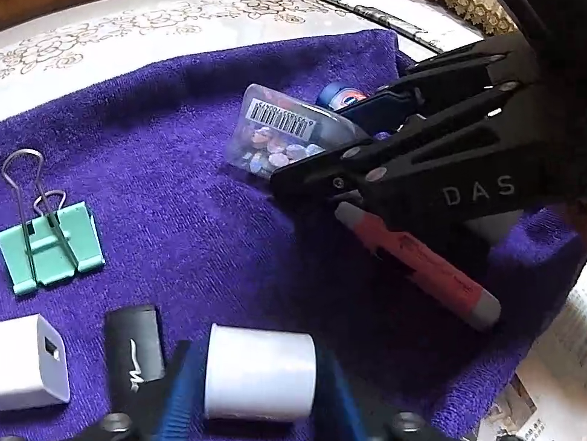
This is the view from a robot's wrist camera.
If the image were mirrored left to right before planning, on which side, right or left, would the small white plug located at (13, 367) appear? right
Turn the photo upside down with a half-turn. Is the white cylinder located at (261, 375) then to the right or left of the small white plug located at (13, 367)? left
